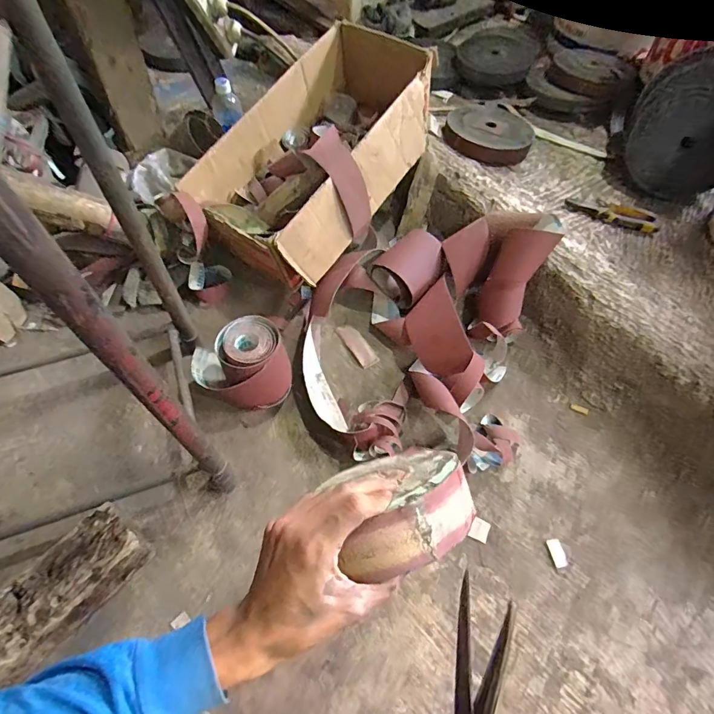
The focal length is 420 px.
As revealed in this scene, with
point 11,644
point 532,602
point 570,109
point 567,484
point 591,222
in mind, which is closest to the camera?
point 11,644

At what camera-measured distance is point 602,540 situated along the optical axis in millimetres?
588

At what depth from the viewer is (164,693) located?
26.5 cm

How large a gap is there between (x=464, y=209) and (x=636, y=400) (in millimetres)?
457

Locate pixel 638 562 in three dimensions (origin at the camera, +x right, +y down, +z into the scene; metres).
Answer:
(0.381, 0.278, 0.574)

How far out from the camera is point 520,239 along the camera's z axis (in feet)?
2.357

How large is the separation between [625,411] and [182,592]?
27.54 inches

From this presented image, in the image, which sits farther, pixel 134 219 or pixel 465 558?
pixel 465 558

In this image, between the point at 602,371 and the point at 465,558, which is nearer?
the point at 465,558

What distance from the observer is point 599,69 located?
1.073 meters

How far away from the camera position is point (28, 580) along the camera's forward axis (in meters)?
0.473

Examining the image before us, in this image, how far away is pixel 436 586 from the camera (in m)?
0.556

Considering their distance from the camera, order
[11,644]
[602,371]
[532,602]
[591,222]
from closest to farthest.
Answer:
[11,644] < [532,602] < [602,371] < [591,222]

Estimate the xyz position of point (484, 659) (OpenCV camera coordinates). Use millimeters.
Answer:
(156, 371, 521)

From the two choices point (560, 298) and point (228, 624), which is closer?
point (228, 624)

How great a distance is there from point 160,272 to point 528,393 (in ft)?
1.949

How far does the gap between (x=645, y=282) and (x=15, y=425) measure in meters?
1.060

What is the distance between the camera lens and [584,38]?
1.170 m

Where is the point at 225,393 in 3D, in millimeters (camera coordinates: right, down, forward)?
(-202, 57, 656)

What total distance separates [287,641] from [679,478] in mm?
637

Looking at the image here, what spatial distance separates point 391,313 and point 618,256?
430mm

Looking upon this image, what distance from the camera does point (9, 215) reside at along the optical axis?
20.3 cm

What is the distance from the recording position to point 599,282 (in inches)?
28.01
